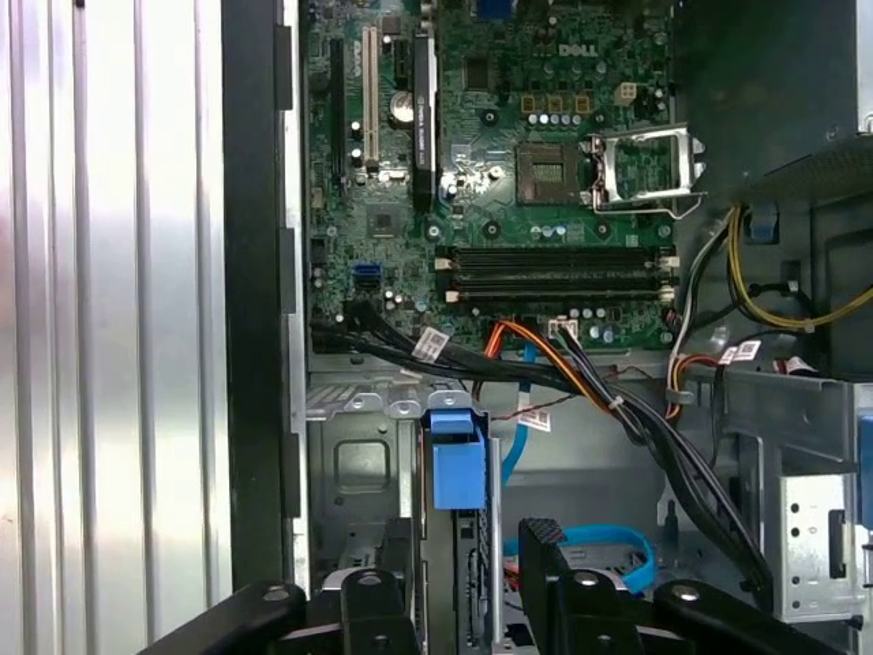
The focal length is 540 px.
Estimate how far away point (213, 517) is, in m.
0.365
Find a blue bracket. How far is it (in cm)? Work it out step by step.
Pixel: (456, 435)
Opposite edges: (456, 409), (460, 509)
Span in pixels = √((460 - 456)² + (509 - 409)²) = 100 px
True span ≈ 4.0 cm
Distance from the camera = focal length × true span / span in pixels = 540 × 4.0 / 100 = 21.6 cm
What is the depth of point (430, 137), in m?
0.286
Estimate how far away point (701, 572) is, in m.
0.345
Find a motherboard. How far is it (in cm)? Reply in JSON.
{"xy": [456, 109], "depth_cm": 35.8}
